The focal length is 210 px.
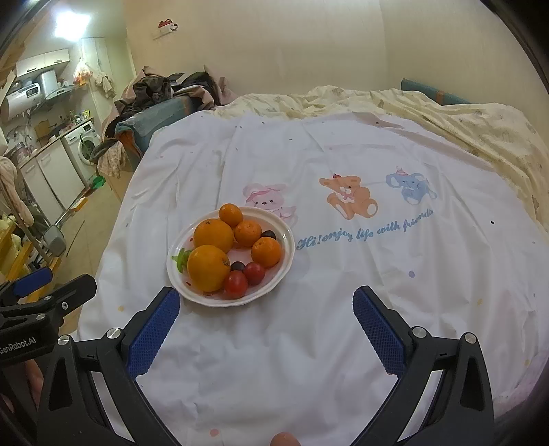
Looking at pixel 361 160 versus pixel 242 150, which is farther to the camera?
pixel 242 150

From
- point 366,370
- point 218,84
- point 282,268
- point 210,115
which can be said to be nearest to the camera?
point 366,370

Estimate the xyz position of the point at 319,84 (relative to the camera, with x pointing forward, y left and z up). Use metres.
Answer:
(1.323, -0.412, 1.107)

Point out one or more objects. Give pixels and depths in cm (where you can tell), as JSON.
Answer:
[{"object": "green fruit", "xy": [182, 260], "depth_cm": 31.4}, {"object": "cream quilt", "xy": [463, 120]}, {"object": "white plate", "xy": [288, 240], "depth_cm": 31.7}, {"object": "sheet", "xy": [343, 309], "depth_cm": 23.2}]

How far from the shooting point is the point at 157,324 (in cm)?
8.2

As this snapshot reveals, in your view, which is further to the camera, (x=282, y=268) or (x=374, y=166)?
(x=374, y=166)

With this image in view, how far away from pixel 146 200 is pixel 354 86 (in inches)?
66.35

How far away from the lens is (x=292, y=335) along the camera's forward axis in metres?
0.218

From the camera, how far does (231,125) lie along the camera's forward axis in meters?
0.718

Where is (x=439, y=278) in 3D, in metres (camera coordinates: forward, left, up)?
(0.225, -0.251, -0.073)

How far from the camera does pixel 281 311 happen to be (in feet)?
0.806

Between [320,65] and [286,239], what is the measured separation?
5.227 ft

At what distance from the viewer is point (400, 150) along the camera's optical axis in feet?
1.642

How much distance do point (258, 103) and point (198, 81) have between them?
57.8cm

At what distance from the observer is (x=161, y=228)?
0.373m

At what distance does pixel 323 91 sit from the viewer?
942mm

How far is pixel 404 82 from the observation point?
98.0 cm

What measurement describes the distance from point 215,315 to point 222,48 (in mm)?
1701
